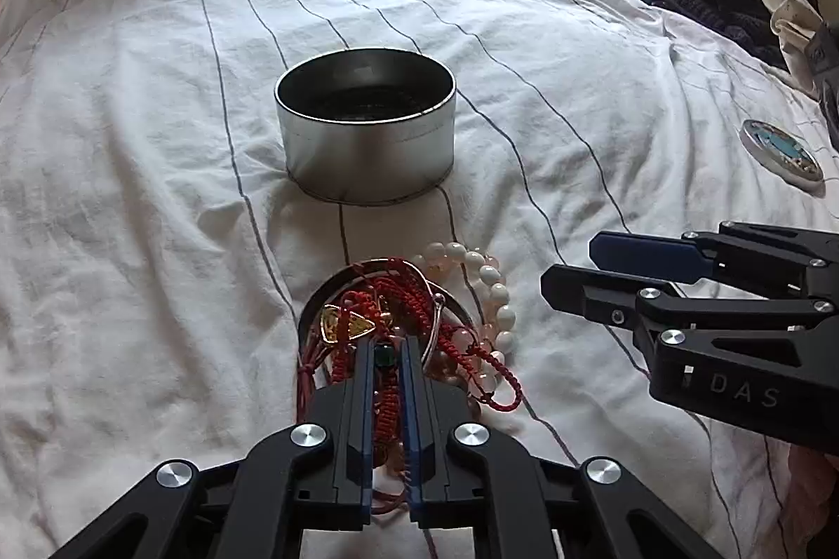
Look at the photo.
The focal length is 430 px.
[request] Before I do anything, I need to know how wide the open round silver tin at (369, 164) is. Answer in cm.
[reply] 8.8 centimeters, roughly.
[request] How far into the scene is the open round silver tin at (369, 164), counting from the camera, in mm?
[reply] 204 millimeters.
